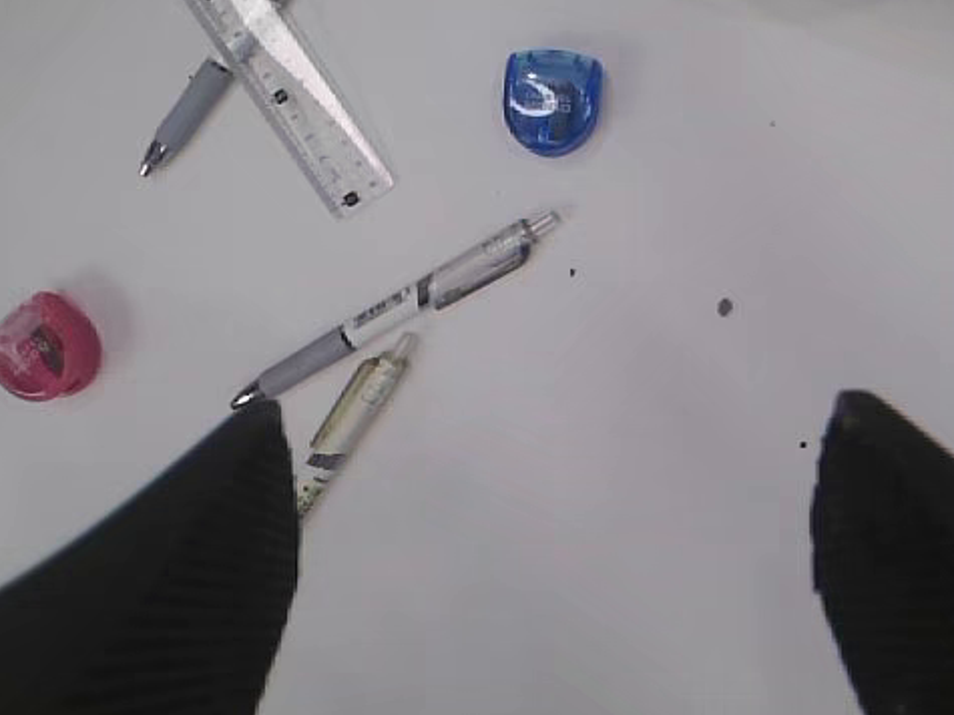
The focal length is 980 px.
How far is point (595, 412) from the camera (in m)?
0.382
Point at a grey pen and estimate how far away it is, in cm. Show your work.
Location: (507, 250)
Edge pixels: (238, 407), (559, 220)
Size in pixels = sqrt((559 - 238)^2 + (407 - 220)^2) = 371 px
Physical size: about 14.9 cm
Distance from the camera = focal length * physical size / size in pixels = 980 * 14.9 / 371 = 39.4 cm
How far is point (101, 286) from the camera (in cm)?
41.2
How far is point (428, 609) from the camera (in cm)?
38.7
